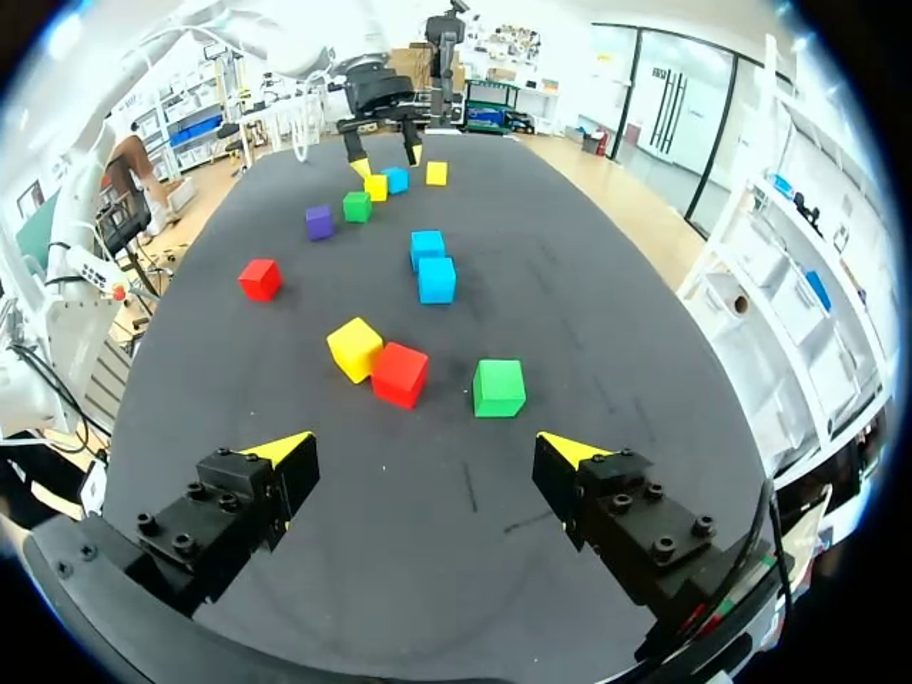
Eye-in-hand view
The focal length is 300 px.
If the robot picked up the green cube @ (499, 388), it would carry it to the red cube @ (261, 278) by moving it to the left in the frame.
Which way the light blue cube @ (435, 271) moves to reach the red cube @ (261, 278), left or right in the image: left.
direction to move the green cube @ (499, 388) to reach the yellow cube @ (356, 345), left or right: left
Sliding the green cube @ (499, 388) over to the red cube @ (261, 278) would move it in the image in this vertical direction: up.
